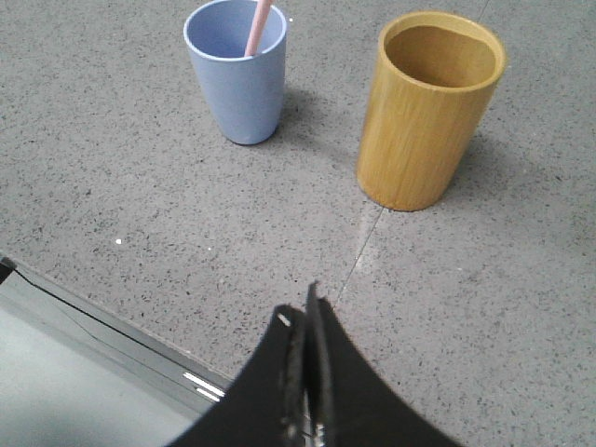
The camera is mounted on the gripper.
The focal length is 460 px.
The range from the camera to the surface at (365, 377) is 7.9cm.
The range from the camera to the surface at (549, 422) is 29.4cm.
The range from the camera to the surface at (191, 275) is 35.3cm.
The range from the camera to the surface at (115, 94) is 46.4cm.
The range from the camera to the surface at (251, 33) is 31.0cm.
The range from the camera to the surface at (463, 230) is 37.4cm.
